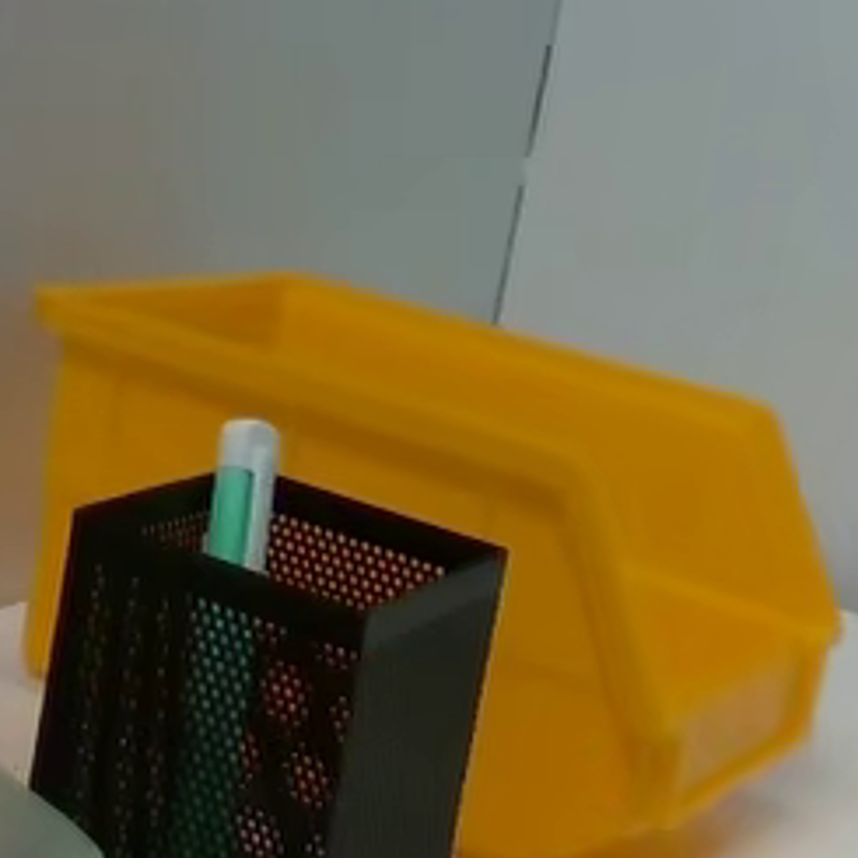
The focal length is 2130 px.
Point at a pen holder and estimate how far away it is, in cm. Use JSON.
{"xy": [267, 796], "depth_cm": 43.0}
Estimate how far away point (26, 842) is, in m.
0.43
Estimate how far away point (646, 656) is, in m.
0.54
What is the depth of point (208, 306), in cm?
70.1
